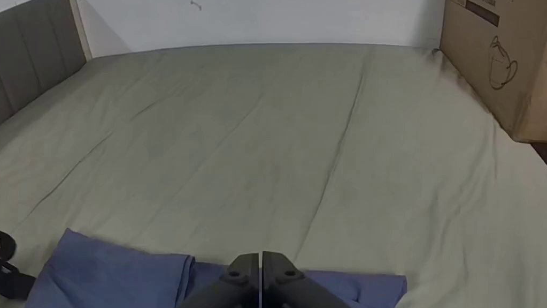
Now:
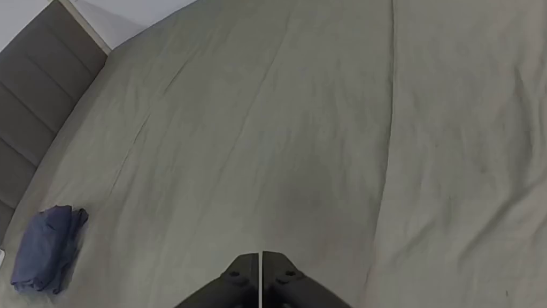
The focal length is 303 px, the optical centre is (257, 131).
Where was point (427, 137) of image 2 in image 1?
[344, 226]
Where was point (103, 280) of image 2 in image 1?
[26, 262]
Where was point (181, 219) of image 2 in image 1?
[117, 232]
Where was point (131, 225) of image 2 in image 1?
[67, 222]
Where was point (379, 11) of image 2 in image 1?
[339, 114]
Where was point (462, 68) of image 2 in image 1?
[390, 180]
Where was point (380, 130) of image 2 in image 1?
[308, 210]
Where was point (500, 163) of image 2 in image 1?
[399, 259]
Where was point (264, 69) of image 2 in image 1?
[227, 131]
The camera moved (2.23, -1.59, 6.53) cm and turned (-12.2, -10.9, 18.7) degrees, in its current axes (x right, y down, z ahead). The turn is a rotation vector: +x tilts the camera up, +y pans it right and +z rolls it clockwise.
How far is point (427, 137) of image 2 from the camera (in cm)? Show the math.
Same point in image 1: (344, 226)
Lens distortion: too large to triangulate
Depth ~ 31.1 cm
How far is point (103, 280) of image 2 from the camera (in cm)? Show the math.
Same point in image 1: (26, 262)
Lens distortion: too large to triangulate
Depth ~ 39.5 cm
